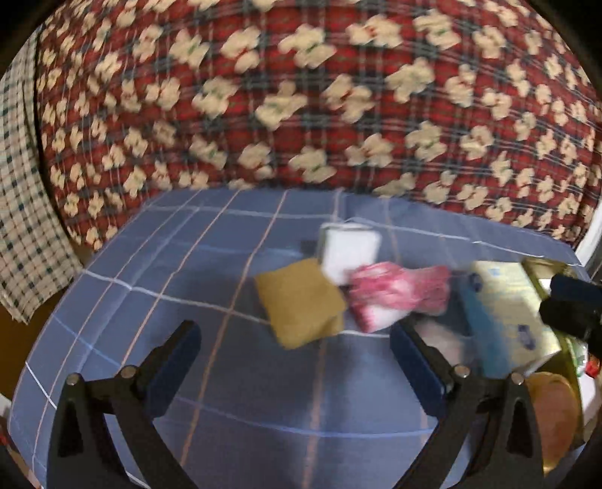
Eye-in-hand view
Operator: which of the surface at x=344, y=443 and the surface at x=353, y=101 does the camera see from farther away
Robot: surface at x=353, y=101
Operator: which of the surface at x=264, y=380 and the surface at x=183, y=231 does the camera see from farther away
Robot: surface at x=183, y=231
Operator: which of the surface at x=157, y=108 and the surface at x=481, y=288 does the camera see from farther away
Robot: surface at x=157, y=108
